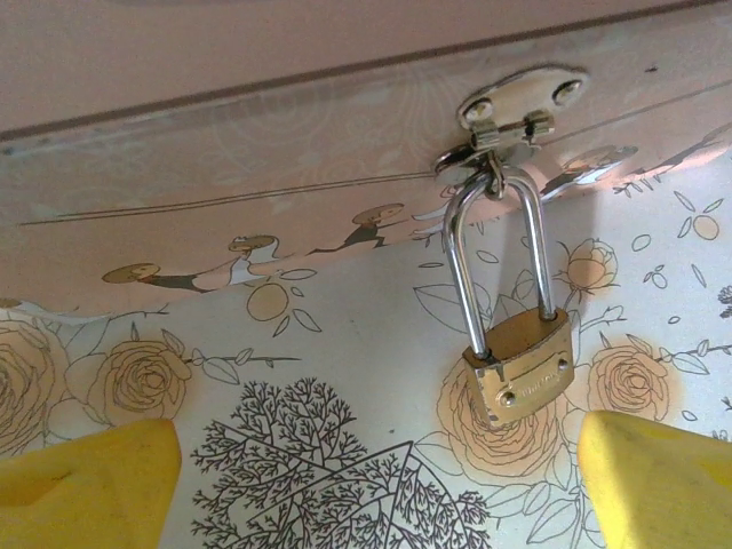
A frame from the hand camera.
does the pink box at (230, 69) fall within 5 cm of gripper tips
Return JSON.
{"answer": false}

